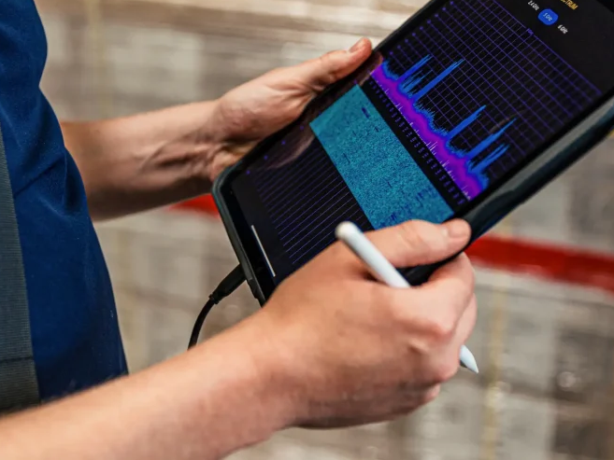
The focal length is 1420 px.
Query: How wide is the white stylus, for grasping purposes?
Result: 1.0 cm
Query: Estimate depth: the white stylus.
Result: 73.4 cm
